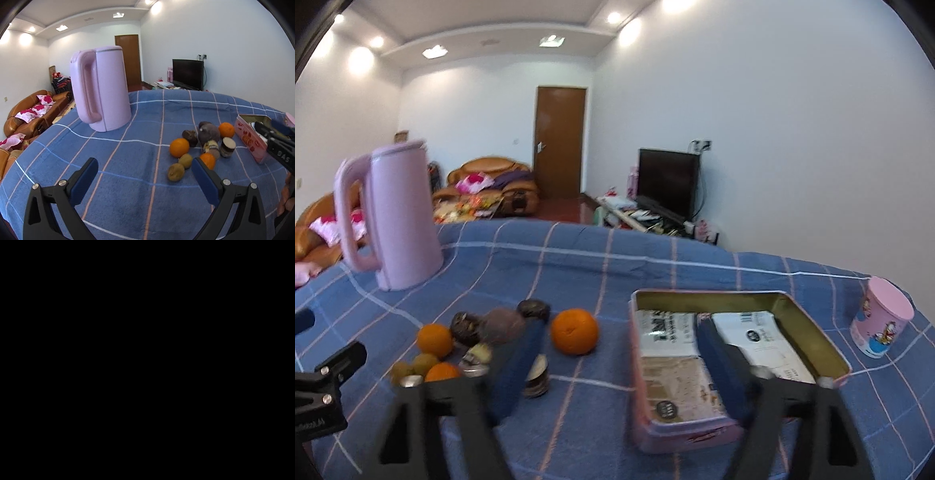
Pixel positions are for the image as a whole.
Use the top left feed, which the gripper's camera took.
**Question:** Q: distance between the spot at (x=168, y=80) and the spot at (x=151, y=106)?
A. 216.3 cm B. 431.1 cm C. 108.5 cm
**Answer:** A.

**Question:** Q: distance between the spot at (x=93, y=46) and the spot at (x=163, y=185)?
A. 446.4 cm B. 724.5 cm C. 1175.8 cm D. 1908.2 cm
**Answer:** A.

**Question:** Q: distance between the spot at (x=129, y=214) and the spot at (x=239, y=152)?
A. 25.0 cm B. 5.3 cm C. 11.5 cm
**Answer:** A.

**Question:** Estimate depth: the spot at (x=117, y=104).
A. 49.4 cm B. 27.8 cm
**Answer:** B.

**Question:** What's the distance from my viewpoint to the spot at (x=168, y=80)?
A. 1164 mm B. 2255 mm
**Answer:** B.

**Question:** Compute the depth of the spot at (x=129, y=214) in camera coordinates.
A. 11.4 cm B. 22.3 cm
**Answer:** A.

